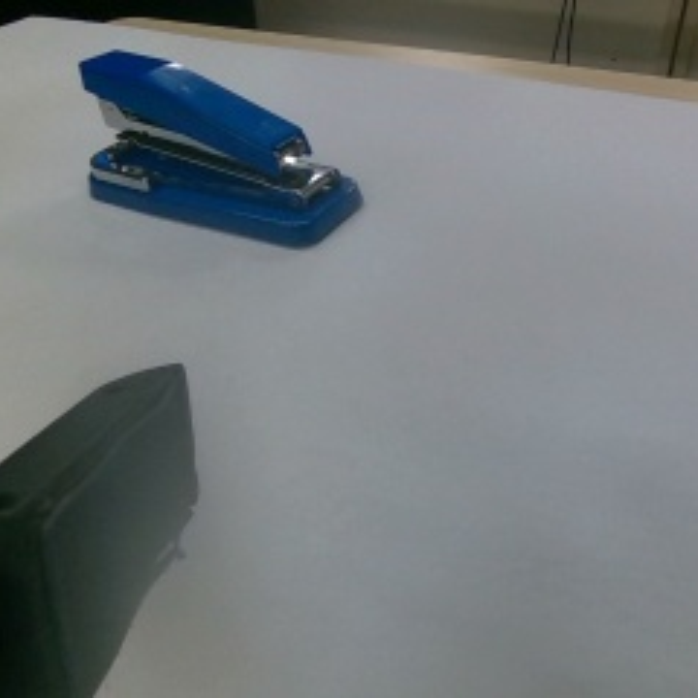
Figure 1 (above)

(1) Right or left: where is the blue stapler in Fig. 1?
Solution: Left
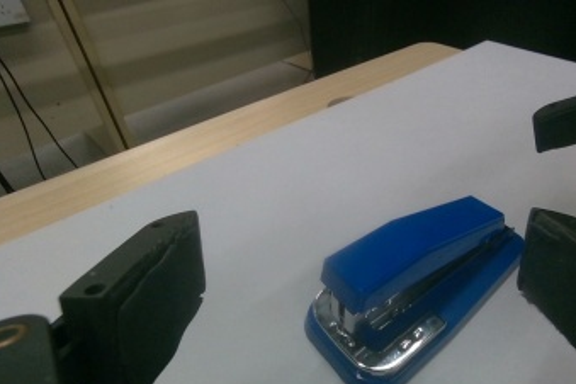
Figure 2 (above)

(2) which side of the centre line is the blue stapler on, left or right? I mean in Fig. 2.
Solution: Right
